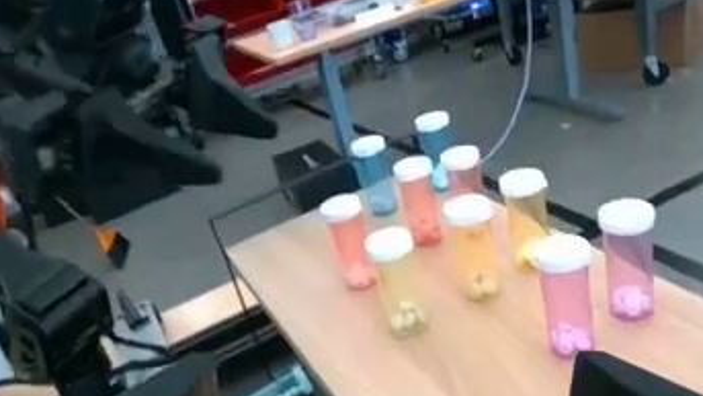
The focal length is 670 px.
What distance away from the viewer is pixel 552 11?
126.11 inches

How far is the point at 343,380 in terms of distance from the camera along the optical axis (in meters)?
0.367

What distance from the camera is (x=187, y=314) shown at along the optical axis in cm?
74.8

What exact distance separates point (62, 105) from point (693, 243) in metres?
2.154

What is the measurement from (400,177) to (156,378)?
1.253 feet

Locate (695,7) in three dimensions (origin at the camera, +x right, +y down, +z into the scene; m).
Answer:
(1.682, -0.924, 3.383)

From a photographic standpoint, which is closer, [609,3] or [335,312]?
[335,312]

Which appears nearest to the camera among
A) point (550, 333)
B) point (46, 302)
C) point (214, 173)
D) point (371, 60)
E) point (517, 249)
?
point (550, 333)

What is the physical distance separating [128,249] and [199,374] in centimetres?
328.0

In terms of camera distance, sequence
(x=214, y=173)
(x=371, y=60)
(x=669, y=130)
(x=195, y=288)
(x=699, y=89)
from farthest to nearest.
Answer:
(x=371, y=60), (x=699, y=89), (x=669, y=130), (x=195, y=288), (x=214, y=173)

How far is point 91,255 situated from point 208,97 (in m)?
2.970

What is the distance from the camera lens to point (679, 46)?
3399 mm

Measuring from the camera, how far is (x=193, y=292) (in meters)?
2.605

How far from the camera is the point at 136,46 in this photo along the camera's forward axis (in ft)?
1.346

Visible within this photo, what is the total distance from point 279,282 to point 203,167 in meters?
0.144

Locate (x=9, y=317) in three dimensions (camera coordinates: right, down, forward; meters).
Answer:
(-0.297, 0.103, 0.554)

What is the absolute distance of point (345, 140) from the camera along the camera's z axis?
293.9cm

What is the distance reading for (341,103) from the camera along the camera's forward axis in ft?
9.496

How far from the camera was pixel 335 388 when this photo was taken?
1.195 feet

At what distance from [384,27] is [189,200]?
1.576m

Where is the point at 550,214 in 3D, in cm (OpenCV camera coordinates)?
(72.9, 6.5, 246.5)

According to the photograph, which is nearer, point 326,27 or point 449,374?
point 449,374

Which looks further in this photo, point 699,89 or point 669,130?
point 699,89
